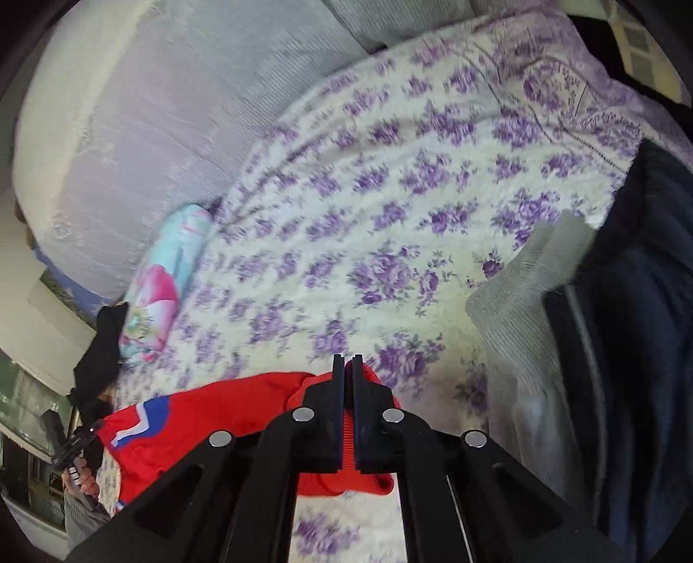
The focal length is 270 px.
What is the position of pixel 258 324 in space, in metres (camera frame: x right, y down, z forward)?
(-0.117, 0.038, 0.334)

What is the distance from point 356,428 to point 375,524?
0.129m

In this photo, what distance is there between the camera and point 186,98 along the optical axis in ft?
1.305

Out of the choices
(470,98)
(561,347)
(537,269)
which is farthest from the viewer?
(470,98)

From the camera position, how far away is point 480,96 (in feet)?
0.868

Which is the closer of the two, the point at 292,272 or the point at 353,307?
the point at 353,307

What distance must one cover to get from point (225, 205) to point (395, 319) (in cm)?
53.8

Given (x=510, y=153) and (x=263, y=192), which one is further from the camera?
(x=263, y=192)

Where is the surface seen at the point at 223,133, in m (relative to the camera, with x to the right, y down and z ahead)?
(-0.289, -0.376, 0.484)

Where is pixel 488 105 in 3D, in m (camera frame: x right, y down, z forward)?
(0.200, -0.271, 0.269)

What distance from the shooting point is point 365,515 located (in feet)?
0.462

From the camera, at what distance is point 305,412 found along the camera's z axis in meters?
0.078

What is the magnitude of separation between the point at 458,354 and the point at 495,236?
0.113m

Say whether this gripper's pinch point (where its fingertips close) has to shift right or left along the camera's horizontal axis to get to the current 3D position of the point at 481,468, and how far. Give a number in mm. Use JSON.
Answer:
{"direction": "right", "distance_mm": 34}

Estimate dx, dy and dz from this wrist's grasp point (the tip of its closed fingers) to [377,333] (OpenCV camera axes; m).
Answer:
(0.024, -0.004, 0.098)

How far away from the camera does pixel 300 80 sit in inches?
15.09

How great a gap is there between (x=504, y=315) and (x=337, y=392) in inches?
3.34

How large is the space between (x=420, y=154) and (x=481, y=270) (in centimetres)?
21.3

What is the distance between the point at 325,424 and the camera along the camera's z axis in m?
0.077

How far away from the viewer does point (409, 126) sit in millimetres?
332

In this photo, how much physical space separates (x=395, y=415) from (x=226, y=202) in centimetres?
63.7

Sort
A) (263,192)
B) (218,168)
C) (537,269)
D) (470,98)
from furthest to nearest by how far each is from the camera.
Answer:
(218,168)
(263,192)
(470,98)
(537,269)

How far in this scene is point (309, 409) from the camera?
0.080 m

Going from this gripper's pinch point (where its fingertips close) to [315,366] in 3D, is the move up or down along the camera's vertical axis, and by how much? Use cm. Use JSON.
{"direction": "down", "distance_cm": 3.0}

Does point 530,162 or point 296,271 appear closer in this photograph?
point 530,162

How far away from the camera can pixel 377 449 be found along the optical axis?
70 mm

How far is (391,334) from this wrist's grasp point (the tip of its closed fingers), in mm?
96
